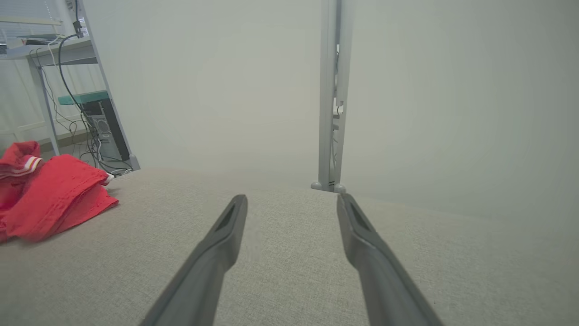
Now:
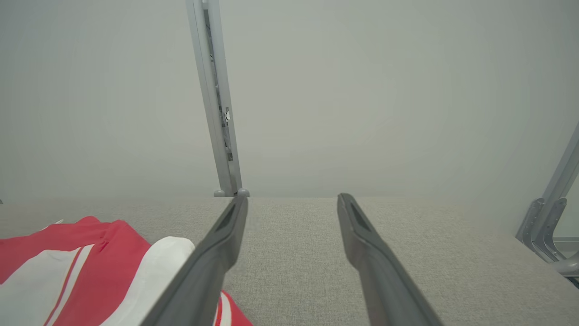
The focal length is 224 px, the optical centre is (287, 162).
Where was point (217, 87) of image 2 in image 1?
[335, 78]
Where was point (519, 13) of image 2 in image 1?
out of view
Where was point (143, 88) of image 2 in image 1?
[265, 76]
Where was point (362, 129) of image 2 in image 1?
[503, 140]
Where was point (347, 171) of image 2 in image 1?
[469, 187]
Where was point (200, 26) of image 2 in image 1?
[330, 15]
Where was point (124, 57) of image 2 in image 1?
[253, 46]
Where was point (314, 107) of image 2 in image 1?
[444, 108]
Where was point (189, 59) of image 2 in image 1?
[313, 49]
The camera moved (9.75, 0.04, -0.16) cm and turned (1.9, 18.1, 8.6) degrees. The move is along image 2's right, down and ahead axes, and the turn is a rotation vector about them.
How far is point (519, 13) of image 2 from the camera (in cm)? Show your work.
Match in image 1: out of view, so can't triangulate
Estimated depth ≈ 48.7 cm
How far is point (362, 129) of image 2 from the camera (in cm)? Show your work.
Match in image 1: (503, 140)
Lens distortion: too large to triangulate
Estimated depth ≈ 63.3 cm
